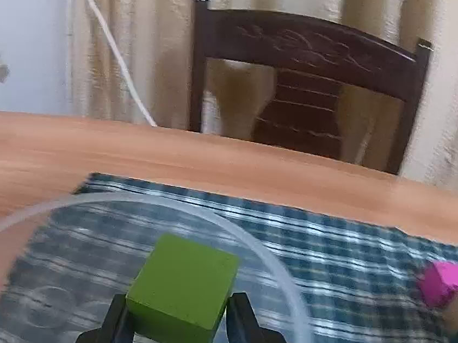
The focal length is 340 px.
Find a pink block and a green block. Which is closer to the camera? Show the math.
Pink block: at (442, 279), depth: about 20.8 cm
Green block: at (176, 298), depth: about 10.6 cm
Depths: 10.6 < 20.8
Closer to the camera: green block
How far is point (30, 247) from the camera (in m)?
0.24
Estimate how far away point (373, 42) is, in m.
0.40
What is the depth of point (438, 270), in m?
0.22
